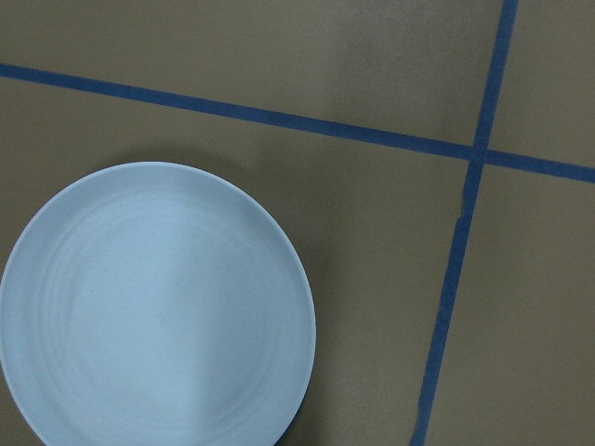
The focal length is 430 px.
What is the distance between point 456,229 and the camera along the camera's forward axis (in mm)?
298

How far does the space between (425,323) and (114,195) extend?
23.5 centimetres

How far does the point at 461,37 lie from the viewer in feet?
0.971

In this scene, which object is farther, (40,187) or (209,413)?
(40,187)

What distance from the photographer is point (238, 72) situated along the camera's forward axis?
0.312 m

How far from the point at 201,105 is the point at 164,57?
0.151 feet

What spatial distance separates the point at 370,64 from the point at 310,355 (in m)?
0.204

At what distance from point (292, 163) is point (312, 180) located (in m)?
0.020

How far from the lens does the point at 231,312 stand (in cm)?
30.9

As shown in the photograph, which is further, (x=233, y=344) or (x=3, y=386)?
(x=3, y=386)

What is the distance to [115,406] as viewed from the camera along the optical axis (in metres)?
0.311

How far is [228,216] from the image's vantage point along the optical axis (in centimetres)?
29.9

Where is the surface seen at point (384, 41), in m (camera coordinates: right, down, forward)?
(0.060, -0.127, 0.301)

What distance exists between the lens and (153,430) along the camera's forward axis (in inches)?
12.18

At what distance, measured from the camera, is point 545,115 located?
29.1cm

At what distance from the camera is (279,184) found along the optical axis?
31.2 centimetres

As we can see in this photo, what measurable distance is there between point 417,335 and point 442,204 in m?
0.093

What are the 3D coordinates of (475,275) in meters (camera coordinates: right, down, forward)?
(0.122, 0.037, 0.297)

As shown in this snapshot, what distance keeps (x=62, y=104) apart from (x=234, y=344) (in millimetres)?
222

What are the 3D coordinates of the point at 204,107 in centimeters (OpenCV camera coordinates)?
(-6.9, -8.4, 31.5)
